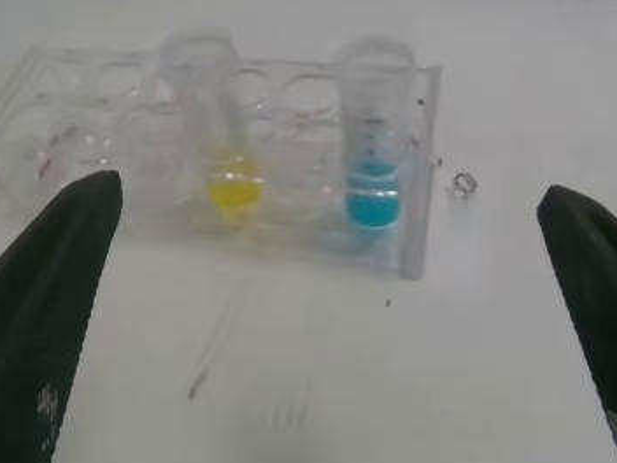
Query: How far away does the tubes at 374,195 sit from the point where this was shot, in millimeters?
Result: around 277 millimeters
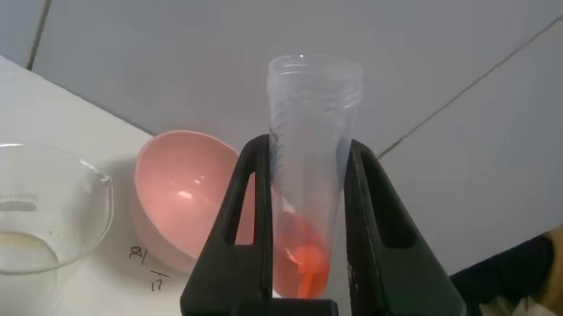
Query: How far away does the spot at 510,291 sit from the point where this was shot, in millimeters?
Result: around 754 millimeters
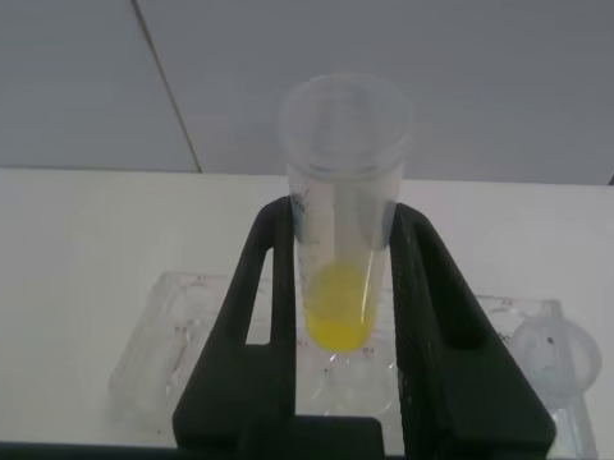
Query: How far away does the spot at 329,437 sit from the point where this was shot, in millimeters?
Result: around 63 millimeters
